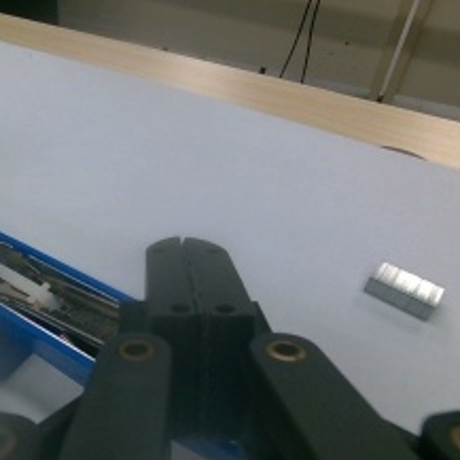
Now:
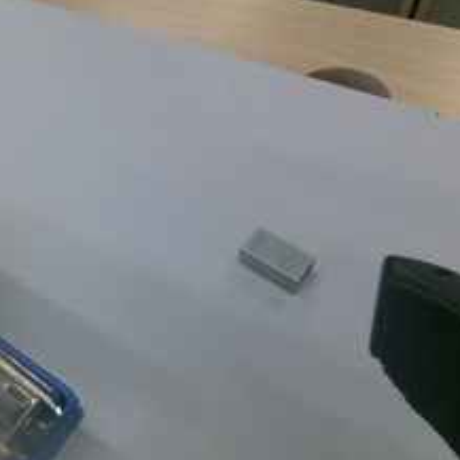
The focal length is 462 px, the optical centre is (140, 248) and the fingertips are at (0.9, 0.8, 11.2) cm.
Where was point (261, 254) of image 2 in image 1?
[393, 283]
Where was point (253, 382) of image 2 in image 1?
[415, 401]
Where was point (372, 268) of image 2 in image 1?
out of view
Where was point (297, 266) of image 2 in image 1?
[430, 294]
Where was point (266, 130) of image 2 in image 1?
[351, 185]
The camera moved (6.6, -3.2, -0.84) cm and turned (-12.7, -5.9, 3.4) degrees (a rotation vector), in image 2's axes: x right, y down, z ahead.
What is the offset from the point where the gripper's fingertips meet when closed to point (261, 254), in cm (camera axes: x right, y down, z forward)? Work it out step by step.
In image 1: (393, 283)
Lens distortion: small
Corrected for the turn = (393, 283) rotated by (12.7, 5.9, -3.4) degrees = (461, 161)
Shift in x = 461 - 261 = 200 px
Pixels from centre = 461 - 140 = 321 px
Depth = (focal length · move right - pixels from centre · move ahead) / shift = (462 · 6.6 - 321 · (-0.84)) / 200 = (3049.2 - (-269.64)) / 200 = 3318.84 / 200 = 16.6 cm
Right of the camera = (x - centre x) · depth / focal length = (261 - 140) · 16.6 / 462 = 4.3 cm
Down from the camera = (y - centre y) · depth / focal length = (254 - 248) · 16.6 / 462 = 0.2 cm
Offset = (right, down, depth) - fingertips = (4.3, 0.2, 16.6) - (0.9, 0.8, 11.2) = (3.4, -0.6, 5.4) cm
Between the fingers? no
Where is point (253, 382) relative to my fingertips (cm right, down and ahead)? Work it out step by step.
In image 1: (415, 401)
Lens distortion: small
Corrected for the turn = (415, 401) rotated by (12.7, 5.9, -3.4) degrees = (475, 282)
Shift in x = 475 - 253 = 222 px
Pixels from centre = 475 - 140 = 335 px
Depth = (focal length · move right - pixels from centre · move ahead) / shift = (462 · 6.6 - 335 · (-0.84)) / 222 = (3049.2 - (-281.4)) / 222 = 3330.6 / 222 = 15.0 cm
Right of the camera = (x - centre x) · depth / focal length = (253 - 140) · 15.0 / 462 = 3.7 cm
Down from the camera = (y - centre y) · depth / focal length = (382 - 248) · 15.0 / 462 = 4.4 cm
Offset = (right, down, depth) - fingertips = (3.7, 4.4, 15.0) - (0.9, 0.8, 11.2) = (2.8, 3.6, 3.8) cm
Between the fingers? no
